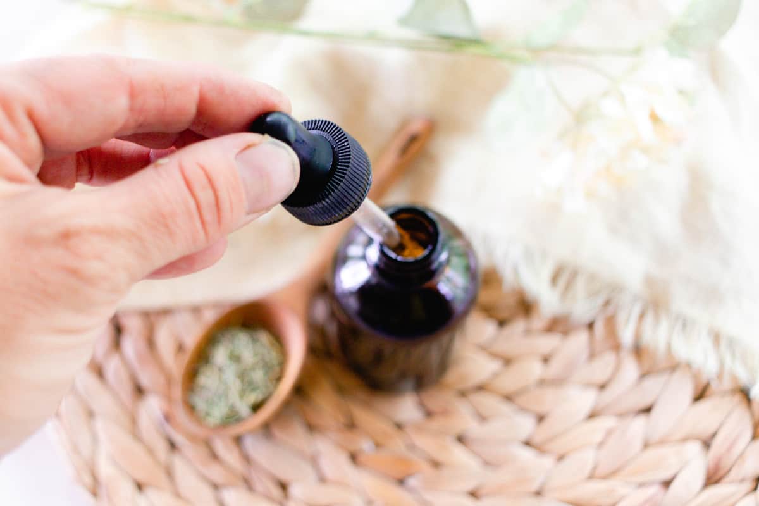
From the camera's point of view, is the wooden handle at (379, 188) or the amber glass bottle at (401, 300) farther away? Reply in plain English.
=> Of the amber glass bottle at (401, 300) and the wooden handle at (379, 188), the more distant from the viewpoint is the wooden handle.
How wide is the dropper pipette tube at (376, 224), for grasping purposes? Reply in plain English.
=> A gripper closing on the dropper pipette tube at (376, 224) needs an opening of about 0.7 centimetres.
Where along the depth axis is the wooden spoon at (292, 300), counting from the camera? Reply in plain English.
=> The wooden spoon at (292, 300) lies at roughly 27.3 centimetres from the camera.
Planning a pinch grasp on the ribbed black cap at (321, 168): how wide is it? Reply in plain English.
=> From the image, the width of the ribbed black cap at (321, 168) is estimated at 2.1 centimetres.
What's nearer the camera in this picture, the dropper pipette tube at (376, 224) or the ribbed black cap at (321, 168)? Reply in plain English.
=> In the depth comparison of the dropper pipette tube at (376, 224) and the ribbed black cap at (321, 168), the closer one is the ribbed black cap.
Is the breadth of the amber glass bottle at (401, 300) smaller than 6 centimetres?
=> Yep
